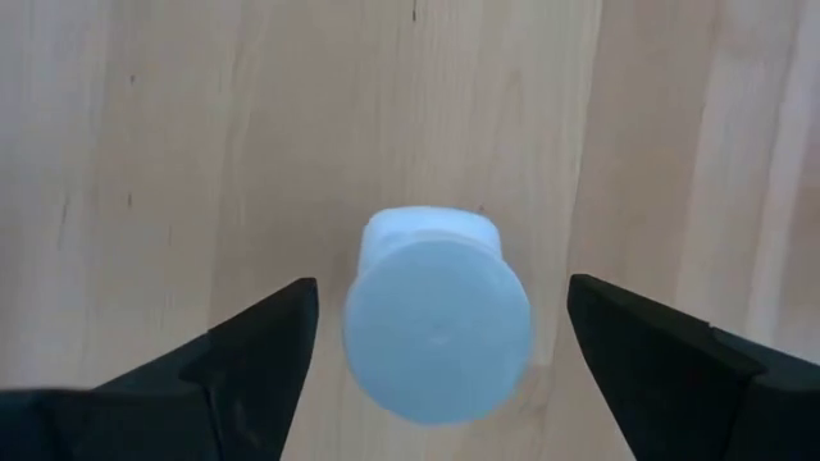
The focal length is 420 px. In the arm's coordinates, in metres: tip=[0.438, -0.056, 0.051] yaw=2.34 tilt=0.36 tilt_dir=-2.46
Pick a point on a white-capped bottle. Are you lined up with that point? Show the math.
White-capped bottle: pixel (436, 329)
Spot straight below the gripper: (451, 300)
Error right in the image ≈ -0.006 m
Error up in the image ≈ -0.002 m
Image right, in the arm's axes = (cos(yaw), sin(yaw)) = (cos(2.34), sin(2.34)) = (-0.696, 0.718)
Image up, in the arm's axes = (-sin(yaw), cos(yaw)) = (-0.718, -0.696)
Move = error right × image right + error up × image up = -0.006 × (-0.696, 0.718) + (-0.002) × (-0.718, -0.696) = (0.006, -0.003) m
Goal = tip + move = (0.438, -0.056) + (0.006, -0.003) = (0.444, -0.059) m
Length of the move = √(0.006² + (-0.003)²) = 0.007 m
Lined up (within 0.02 m)? 0.007 < 0.02, so yes
